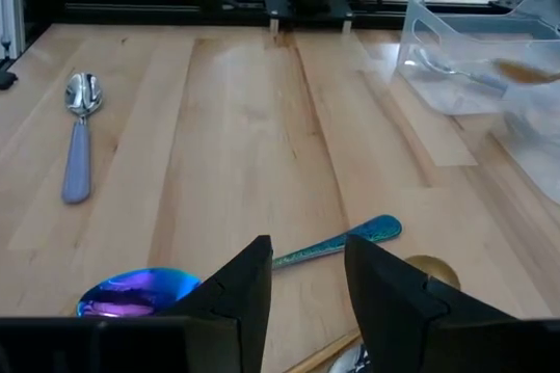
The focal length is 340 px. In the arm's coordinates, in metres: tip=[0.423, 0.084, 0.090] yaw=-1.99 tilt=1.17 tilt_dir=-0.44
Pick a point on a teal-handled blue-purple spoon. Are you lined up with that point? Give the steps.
Teal-handled blue-purple spoon: pixel (330, 247)
Going straight down, the gripper lands at: (292, 362)
Gap right in the picture ≈ 0.026 m
Gap up in the picture ≈ 0.072 m
Picture right, in the arm's axes = (cos(yaw), sin(yaw)) = (cos(-1.99), sin(-1.99)) = (-0.407, -0.913)
Picture up, in the arm's axes = (-sin(yaw), cos(yaw)) = (0.913, -0.407)
Move = gap right × picture right + gap up × picture up = 0.026 × (-0.407, -0.913) + 0.072 × (0.913, -0.407) = (0.055, -0.053) m
Goal = tip + move = (0.423, 0.084) + (0.055, -0.053) = (0.478, 0.031) m
Distance to move = √(0.055² + (-0.053)²) = 0.076 m
Lined up (within 0.02 m)? 0.076 ≥ 0.02, so no
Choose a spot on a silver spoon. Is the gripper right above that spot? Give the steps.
Silver spoon: pixel (79, 156)
Going straight down, the gripper lands at: (292, 362)
Gap right in the picture ≈ -0.175 m
Gap up in the picture ≈ 0.153 m
Picture right, in the arm's axes = (cos(yaw), sin(yaw)) = (cos(-1.99), sin(-1.99)) = (-0.407, -0.913)
Picture up, in the arm's axes = (-sin(yaw), cos(yaw)) = (0.913, -0.407)
Move = gap right × picture right + gap up × picture up = -0.175 × (-0.407, -0.913) + 0.153 × (0.913, -0.407) = (0.211, 0.098) m
Goal = tip + move = (0.423, 0.084) + (0.211, 0.098) = (0.634, 0.182) m
Distance to move = √(0.211² + 0.098²) = 0.233 m
Lined up (within 0.02 m)? 0.233 ≥ 0.02, so no
